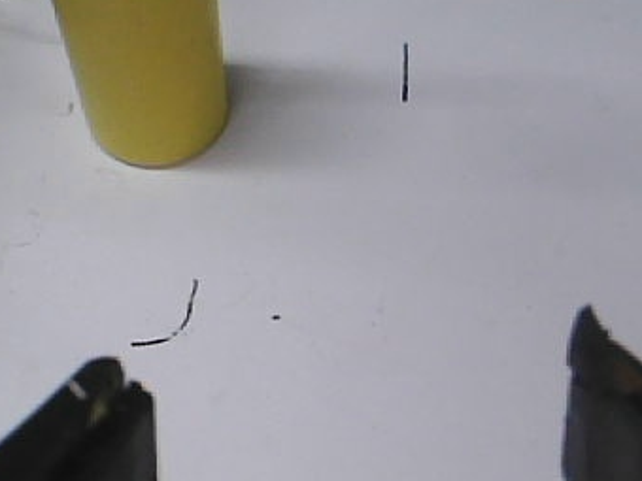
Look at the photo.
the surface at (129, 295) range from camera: 375 mm
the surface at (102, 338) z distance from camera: 365 mm
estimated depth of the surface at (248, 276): 381 mm
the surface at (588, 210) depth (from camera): 403 mm
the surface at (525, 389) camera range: 358 mm
